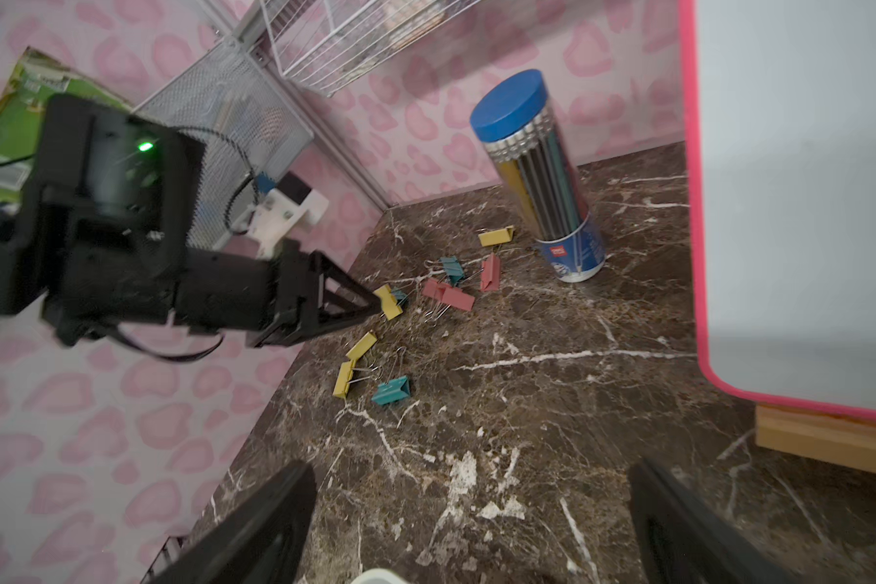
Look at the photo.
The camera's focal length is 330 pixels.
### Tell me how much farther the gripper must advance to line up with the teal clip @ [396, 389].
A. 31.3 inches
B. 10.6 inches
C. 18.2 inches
B. 10.6 inches

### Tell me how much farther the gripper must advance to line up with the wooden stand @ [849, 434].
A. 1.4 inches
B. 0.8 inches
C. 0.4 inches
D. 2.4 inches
D. 2.4 inches

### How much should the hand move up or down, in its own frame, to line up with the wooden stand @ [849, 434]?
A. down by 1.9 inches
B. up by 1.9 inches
A. down by 1.9 inches

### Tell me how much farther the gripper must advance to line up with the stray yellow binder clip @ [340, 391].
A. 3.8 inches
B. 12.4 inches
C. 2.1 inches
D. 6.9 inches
B. 12.4 inches

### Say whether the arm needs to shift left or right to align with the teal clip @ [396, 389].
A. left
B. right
A. left

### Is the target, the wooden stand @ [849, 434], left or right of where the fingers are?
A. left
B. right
B. right

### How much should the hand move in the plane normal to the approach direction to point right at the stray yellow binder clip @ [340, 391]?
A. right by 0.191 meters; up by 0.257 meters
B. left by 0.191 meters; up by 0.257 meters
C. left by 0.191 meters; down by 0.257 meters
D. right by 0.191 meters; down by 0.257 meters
C. left by 0.191 meters; down by 0.257 meters

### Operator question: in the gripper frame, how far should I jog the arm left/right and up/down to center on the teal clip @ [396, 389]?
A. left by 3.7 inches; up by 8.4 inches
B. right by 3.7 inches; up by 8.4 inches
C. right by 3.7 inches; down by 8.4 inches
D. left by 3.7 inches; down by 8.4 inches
D. left by 3.7 inches; down by 8.4 inches

